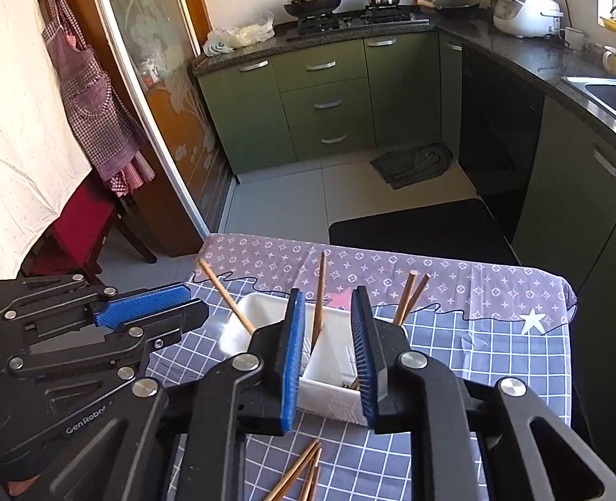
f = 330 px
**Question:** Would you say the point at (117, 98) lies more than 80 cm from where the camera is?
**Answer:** yes

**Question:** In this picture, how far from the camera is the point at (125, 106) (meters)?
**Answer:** 1.017 m

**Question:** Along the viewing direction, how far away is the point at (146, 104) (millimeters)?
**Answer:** 1022 mm

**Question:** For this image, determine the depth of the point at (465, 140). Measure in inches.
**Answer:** 56.2 in

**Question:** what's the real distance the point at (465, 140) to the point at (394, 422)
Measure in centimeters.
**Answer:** 166.2 cm

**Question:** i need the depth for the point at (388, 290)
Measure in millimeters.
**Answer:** 443 mm

